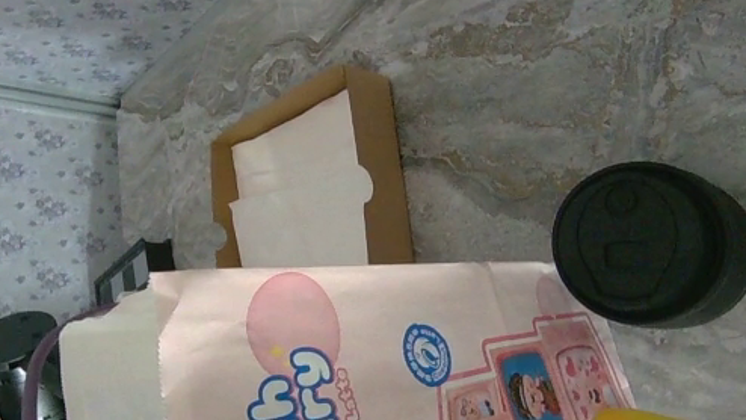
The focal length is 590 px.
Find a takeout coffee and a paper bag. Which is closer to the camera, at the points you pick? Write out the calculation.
Takeout coffee: at (653, 245), depth: about 29.9 cm
Paper bag: at (320, 354), depth: about 23.0 cm
Depths: 23.0 < 29.9
Closer: paper bag
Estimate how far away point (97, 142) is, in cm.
102.7
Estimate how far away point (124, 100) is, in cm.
97.4
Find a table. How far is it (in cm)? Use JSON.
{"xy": [471, 82], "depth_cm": 45.6}
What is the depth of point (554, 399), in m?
0.304
